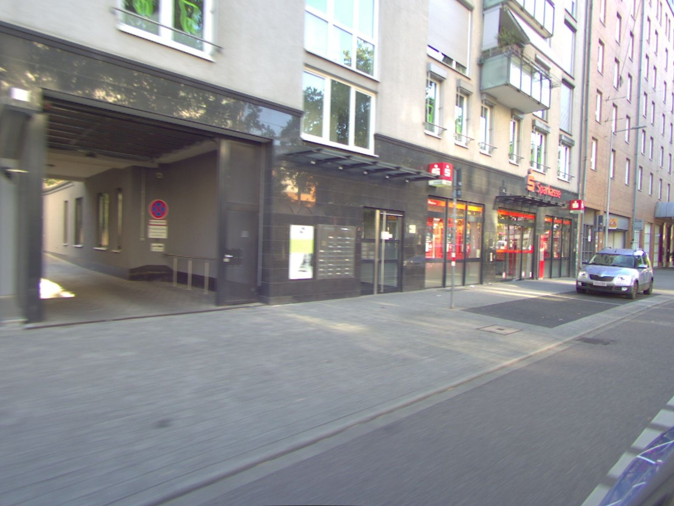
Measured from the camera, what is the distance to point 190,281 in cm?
1164

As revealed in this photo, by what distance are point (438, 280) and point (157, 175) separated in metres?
10.6

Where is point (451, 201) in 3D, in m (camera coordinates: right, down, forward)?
(3.90, -1.69, 14.47)

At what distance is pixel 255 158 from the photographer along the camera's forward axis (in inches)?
373

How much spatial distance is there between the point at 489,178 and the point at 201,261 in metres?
10.8

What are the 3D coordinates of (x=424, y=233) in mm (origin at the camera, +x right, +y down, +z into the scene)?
(2733, -578, 13265)

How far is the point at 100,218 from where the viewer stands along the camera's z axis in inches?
625

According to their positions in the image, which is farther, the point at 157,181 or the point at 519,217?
the point at 519,217

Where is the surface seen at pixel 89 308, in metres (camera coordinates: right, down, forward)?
(-4.70, 1.00, 7.71)

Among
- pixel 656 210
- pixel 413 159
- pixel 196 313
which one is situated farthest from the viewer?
pixel 656 210

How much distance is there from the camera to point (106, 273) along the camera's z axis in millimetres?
14373

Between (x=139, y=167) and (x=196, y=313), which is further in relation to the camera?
(x=139, y=167)

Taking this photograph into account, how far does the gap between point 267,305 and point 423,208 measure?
6353mm

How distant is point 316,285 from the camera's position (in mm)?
10157

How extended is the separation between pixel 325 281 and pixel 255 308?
2423 mm

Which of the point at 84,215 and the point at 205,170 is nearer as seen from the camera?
the point at 205,170

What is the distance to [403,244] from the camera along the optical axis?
12589mm

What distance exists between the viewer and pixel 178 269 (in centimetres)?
1263

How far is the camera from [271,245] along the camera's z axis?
30.1 ft

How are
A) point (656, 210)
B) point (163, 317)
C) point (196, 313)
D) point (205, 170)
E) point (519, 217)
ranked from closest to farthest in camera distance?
1. point (163, 317)
2. point (196, 313)
3. point (205, 170)
4. point (519, 217)
5. point (656, 210)

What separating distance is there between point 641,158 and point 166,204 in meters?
33.6

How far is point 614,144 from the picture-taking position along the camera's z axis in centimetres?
2624

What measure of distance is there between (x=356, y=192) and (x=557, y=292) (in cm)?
768
